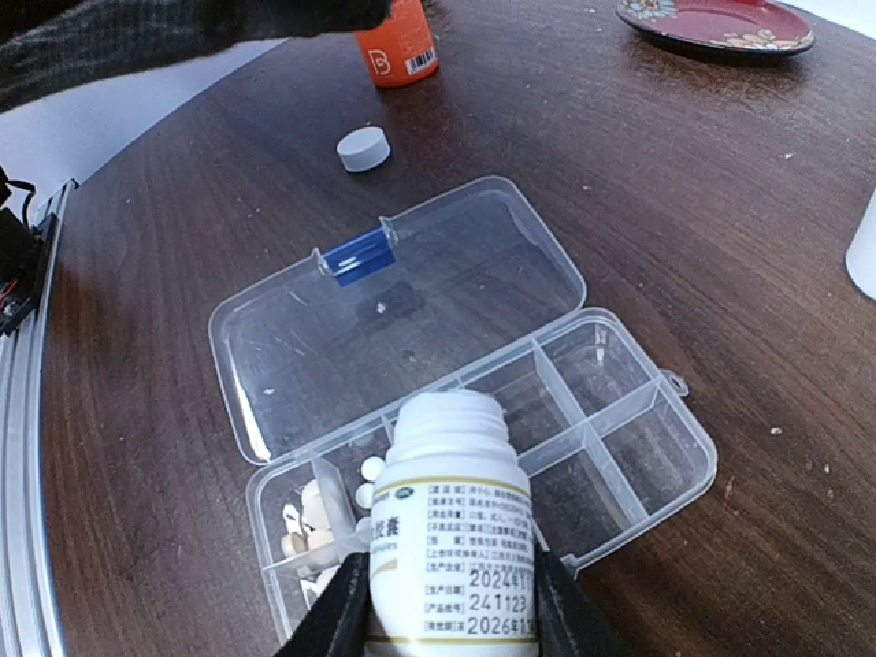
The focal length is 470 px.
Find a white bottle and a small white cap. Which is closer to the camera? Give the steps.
White bottle: pixel (452, 512), depth: about 7.6 cm
Small white cap: pixel (363, 149), depth: about 24.1 cm
Compare the depths: 7.6 < 24.1
Closer: white bottle
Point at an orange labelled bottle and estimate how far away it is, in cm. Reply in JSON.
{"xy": [400, 54], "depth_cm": 28.6}
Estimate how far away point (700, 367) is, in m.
0.135
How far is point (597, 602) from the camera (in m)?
0.104
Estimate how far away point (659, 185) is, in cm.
18.7
